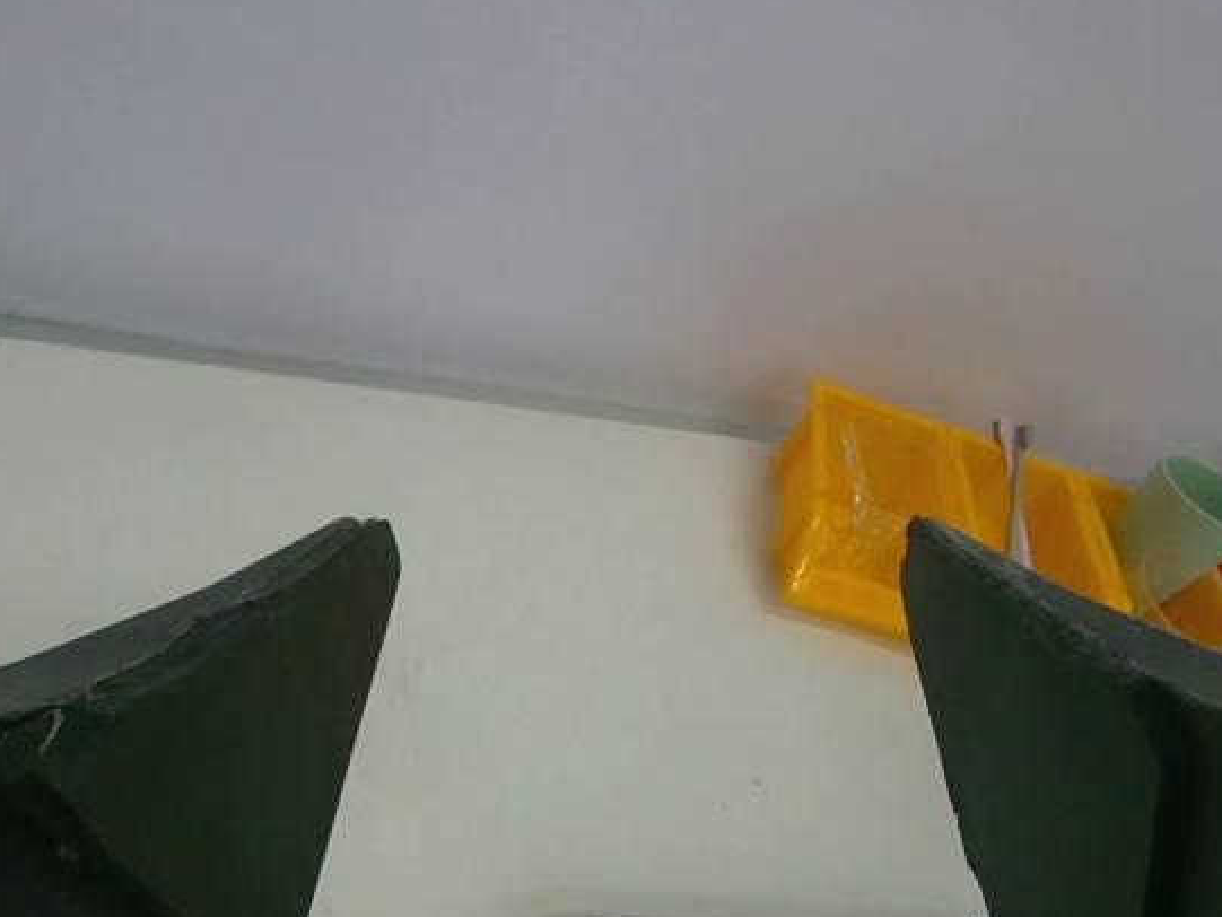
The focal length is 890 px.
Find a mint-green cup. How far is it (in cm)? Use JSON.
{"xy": [1189, 518], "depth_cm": 65.2}
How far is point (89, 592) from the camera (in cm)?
47.7
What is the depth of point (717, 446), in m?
0.724
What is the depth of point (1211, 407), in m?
0.849
